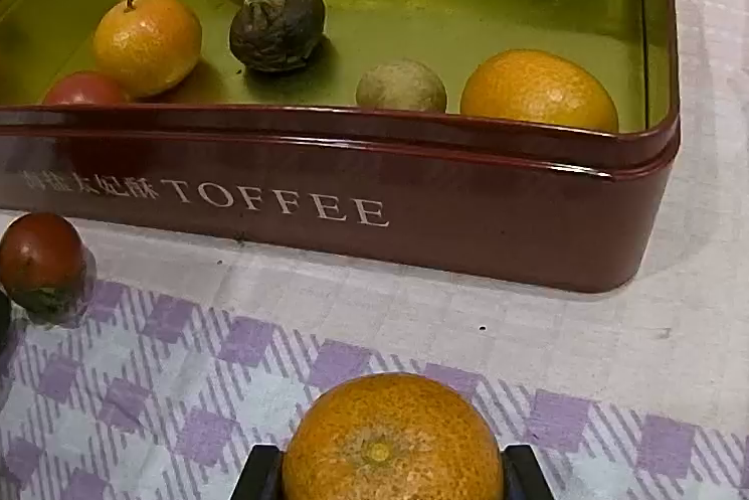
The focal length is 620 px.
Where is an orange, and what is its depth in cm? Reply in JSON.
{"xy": [390, 468], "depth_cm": 10.0}
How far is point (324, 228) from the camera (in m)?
0.15
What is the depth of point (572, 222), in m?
0.12
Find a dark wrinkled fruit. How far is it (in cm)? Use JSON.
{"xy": [278, 27], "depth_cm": 18.9}
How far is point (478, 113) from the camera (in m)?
0.15
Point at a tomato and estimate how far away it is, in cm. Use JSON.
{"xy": [82, 87], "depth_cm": 17.8}
